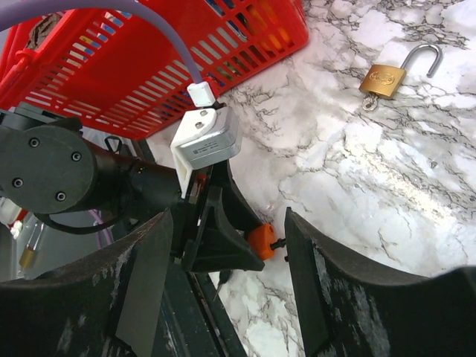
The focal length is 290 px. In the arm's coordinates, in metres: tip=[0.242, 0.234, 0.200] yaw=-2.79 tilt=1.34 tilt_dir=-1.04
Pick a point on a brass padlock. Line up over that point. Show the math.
Brass padlock: at (382, 81)
Where the gripper would land: (346, 259)
Error right in the picture ≈ 0.071 m
Error up in the picture ≈ 0.173 m
Picture right, in the arm's axes = (cos(yaw), sin(yaw)) = (cos(-2.79), sin(-2.79)) = (-0.939, -0.344)
Picture up, in the arm's axes = (-sin(yaw), cos(yaw)) = (0.344, -0.939)
Move = error right * picture right + error up * picture up = 0.071 * (-0.939, -0.344) + 0.173 * (0.344, -0.939) = (-0.007, -0.187) m
Goal = tip + move = (0.242, 0.234) + (-0.007, -0.187) = (0.235, 0.047) m
Distance to move = sqrt((-0.007)^2 + (-0.187)^2) = 0.187 m
Lined up to begin with (within 0.02 m)? 0.187 >= 0.02, so no
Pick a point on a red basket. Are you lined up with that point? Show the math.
Red basket: at (106, 70)
Where the gripper would land: (346, 259)
Error right in the picture ≈ -0.224 m
Error up in the picture ≈ 0.245 m
Picture right, in the arm's axes = (cos(yaw), sin(yaw)) = (cos(-2.79), sin(-2.79)) = (-0.939, -0.344)
Picture up, in the arm's axes = (-sin(yaw), cos(yaw)) = (0.344, -0.939)
Move = error right * picture right + error up * picture up = -0.224 * (-0.939, -0.344) + 0.245 * (0.344, -0.939) = (0.295, -0.153) m
Goal = tip + move = (0.242, 0.234) + (0.295, -0.153) = (0.537, 0.081) m
Distance to move = sqrt(0.295^2 + (-0.153)^2) = 0.332 m
Lined up (within 0.02 m)? 0.332 >= 0.02, so no
